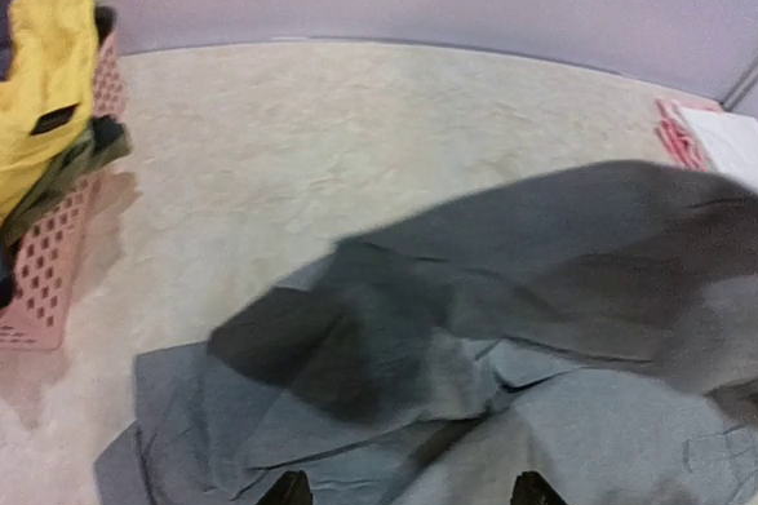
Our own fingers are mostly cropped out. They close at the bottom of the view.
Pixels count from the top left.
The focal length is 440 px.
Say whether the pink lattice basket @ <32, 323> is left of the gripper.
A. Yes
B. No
A

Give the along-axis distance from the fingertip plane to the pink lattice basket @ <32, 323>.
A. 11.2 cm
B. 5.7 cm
A

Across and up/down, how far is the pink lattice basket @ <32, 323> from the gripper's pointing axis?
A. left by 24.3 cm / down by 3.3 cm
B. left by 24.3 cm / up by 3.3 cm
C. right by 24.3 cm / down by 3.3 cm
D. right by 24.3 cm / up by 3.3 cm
A

